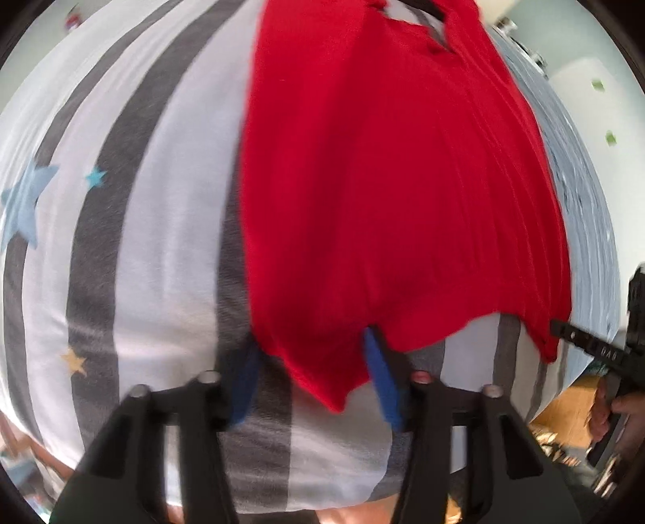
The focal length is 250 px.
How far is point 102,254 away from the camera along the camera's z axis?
11.3 centimetres

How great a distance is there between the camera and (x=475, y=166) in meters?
0.159

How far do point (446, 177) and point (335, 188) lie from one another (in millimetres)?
84

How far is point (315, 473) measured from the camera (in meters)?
0.113

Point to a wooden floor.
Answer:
[564,411]

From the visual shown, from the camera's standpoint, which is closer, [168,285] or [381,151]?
[168,285]

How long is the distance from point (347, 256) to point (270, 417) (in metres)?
0.101

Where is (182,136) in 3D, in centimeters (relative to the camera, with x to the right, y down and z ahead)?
(-9.0, -8.5, 13.6)

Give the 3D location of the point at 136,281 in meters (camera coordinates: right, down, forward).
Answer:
(-0.103, 0.012, 0.116)

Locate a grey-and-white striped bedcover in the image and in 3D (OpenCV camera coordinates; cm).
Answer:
(161, 202), at (-9.3, -3.6, 12.7)

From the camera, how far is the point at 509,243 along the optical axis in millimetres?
149

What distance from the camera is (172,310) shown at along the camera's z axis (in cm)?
11.8

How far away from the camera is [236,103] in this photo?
148 mm

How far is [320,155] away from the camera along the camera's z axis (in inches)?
5.43

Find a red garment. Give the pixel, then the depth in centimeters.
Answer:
(383, 194), 14.5 centimeters

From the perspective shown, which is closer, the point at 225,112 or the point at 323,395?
the point at 323,395

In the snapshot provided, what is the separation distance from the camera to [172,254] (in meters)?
0.123

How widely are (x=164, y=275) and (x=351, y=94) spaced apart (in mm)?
171

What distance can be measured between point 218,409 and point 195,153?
0.475 ft
